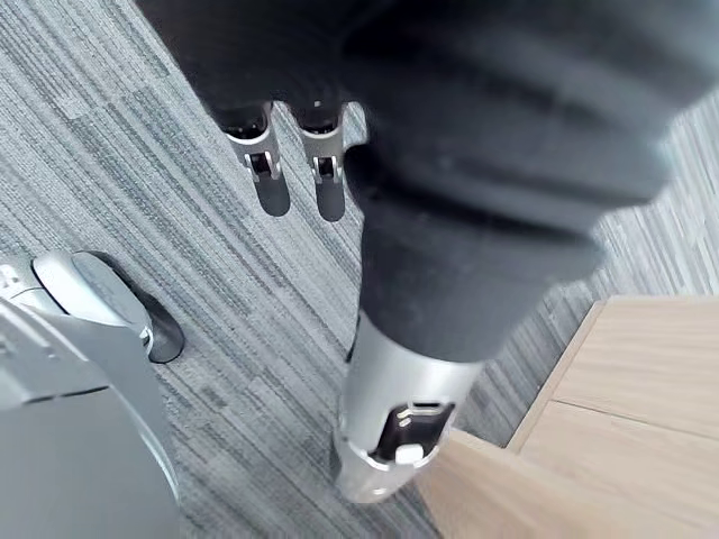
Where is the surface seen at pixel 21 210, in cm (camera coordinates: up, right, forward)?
(9.0, -45.4, 44.1)

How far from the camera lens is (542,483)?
345 millimetres

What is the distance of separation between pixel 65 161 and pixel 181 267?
202mm

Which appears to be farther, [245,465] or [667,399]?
[667,399]

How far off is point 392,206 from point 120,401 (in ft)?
0.795

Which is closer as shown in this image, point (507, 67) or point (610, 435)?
point (507, 67)

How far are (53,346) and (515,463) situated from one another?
426 millimetres

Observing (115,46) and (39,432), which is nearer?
(39,432)

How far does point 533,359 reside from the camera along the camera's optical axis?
954 millimetres

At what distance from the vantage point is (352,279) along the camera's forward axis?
682 mm

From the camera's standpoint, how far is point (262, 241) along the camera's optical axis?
598 mm

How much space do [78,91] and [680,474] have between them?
115.3 cm

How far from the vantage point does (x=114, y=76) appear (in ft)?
1.642

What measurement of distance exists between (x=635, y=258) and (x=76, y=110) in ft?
5.363

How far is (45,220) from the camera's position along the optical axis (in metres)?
0.454

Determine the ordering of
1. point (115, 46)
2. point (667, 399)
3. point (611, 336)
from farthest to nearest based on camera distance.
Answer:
point (611, 336) → point (667, 399) → point (115, 46)

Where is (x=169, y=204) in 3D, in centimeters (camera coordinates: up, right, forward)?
(11.6, -30.9, 52.9)

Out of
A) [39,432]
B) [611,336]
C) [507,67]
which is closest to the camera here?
[507,67]

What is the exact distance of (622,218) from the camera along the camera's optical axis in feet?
4.130

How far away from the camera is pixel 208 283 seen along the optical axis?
55.2cm

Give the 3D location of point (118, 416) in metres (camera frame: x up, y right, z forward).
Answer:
(-0.079, -0.145, 0.197)

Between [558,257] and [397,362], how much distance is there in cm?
3.1

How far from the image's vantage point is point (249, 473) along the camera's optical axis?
0.571 meters
